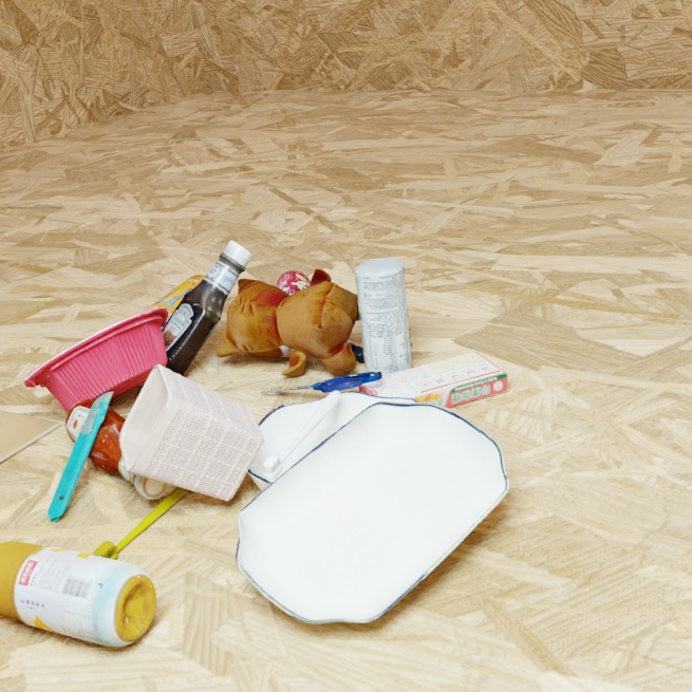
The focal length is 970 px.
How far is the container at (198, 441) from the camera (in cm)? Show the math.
Edges: (129, 411), (248, 471)
Actual span across the view ≈ 13.0 cm
Span in pixels = sqrt((248 - 129)^2 + (471 - 411)^2) = 133 px
Depth = focal length * actual span / span in pixels = 970 * 13.0 / 133 = 94.8 cm
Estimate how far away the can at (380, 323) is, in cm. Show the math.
Edges: (377, 258), (388, 374)
Actual span across the view ≈ 14.0 cm
Span in pixels = sqrt((388 - 377)^2 + (374 - 258)^2) = 117 px
Depth = focal length * actual span / span in pixels = 970 * 14.0 / 117 = 116.1 cm
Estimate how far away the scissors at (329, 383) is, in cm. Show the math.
Edges: (264, 393), (381, 372)
Actual span across the view ≈ 14.0 cm
Span in pixels = sqrt((381 - 264)^2 + (393 - 372)^2) = 119 px
Depth = focal length * actual span / span in pixels = 970 * 14.0 / 119 = 114.1 cm
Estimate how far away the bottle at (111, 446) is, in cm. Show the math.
Edges: (76, 406), (160, 499)
Actual span across the view ≈ 13.4 cm
Span in pixels = sqrt((160 - 76)^2 + (499 - 406)^2) = 125 px
Depth = focal length * actual span / span in pixels = 970 * 13.4 / 125 = 104.0 cm
